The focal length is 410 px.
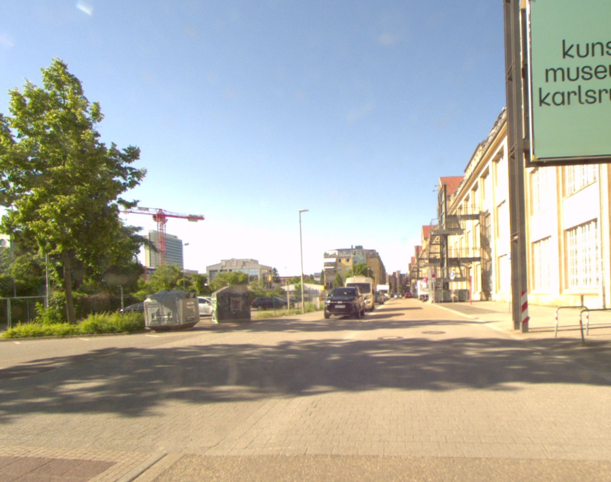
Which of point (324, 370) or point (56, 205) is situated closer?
point (324, 370)

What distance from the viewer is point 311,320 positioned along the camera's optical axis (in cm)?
2029

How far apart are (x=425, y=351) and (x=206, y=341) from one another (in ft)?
23.1

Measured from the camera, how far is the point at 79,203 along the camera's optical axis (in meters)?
16.9

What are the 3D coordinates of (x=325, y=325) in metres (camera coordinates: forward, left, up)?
(17.43, -1.00, -3.73)

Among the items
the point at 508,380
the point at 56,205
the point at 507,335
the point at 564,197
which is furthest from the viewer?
the point at 564,197

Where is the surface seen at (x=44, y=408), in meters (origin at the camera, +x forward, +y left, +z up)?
(6.14, 3.66, -2.44)

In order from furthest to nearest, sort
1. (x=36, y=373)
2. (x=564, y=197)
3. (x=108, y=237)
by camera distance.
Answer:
(x=564, y=197) → (x=108, y=237) → (x=36, y=373)

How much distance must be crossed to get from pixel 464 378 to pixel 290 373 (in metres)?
3.35

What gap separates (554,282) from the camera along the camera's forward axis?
23067 millimetres

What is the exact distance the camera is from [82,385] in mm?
7495

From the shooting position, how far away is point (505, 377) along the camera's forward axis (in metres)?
6.75

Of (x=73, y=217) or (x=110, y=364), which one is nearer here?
(x=110, y=364)

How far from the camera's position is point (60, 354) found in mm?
11981

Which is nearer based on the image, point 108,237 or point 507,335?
point 507,335

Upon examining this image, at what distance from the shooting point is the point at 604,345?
9241 mm

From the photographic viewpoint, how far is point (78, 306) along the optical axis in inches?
848

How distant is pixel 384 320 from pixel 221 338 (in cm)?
961

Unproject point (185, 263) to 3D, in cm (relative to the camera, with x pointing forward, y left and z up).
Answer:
(6658, 1782, -387)

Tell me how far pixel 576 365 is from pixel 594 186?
1581 cm

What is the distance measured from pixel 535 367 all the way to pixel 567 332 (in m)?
5.89

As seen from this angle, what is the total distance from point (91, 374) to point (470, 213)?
185ft

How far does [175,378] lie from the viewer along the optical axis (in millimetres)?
7755
